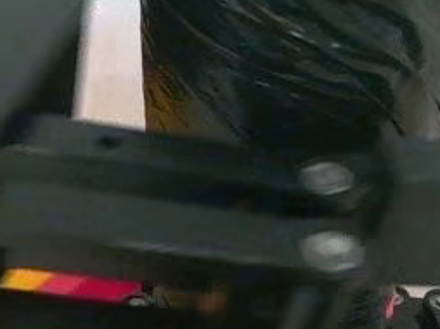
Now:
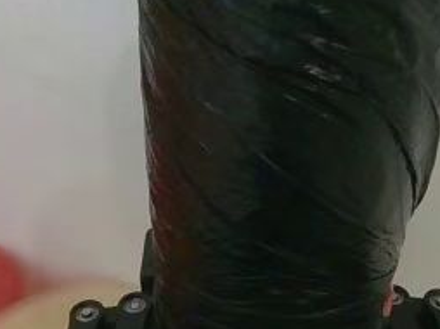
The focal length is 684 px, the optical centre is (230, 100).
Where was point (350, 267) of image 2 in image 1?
on the gripper
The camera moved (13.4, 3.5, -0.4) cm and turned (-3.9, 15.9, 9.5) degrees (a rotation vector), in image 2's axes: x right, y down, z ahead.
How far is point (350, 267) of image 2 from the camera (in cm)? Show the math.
In image 1: it moves with the camera, so can't triangulate
Depth by eye ~ 10.8 cm
